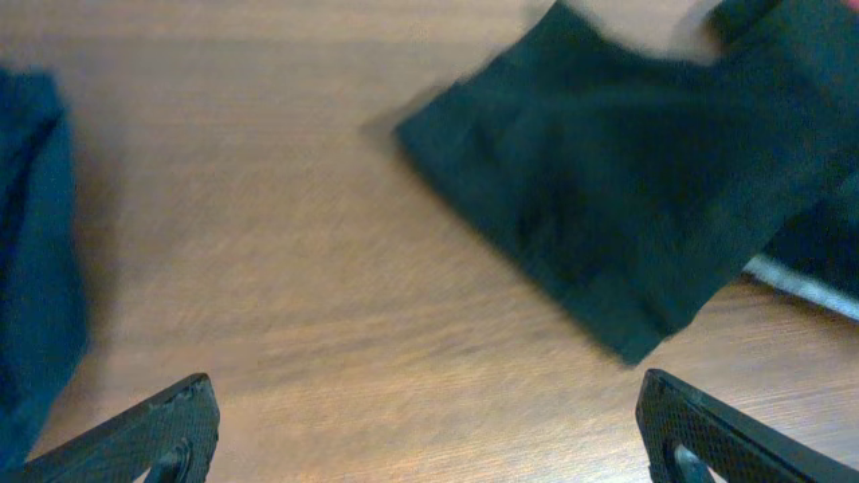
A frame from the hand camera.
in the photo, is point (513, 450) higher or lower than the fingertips In the photo, point (513, 450) appears lower than the fingertips.
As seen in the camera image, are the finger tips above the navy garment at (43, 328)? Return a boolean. False.
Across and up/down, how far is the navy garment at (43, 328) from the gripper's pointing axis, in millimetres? It's 199 millimetres to the left and 65 millimetres down in the gripper's frame.
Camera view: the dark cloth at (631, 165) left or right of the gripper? From what I can see, right.
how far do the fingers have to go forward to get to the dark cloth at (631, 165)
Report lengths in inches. Something like 10.0 inches.
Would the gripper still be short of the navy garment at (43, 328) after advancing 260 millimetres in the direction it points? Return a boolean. False
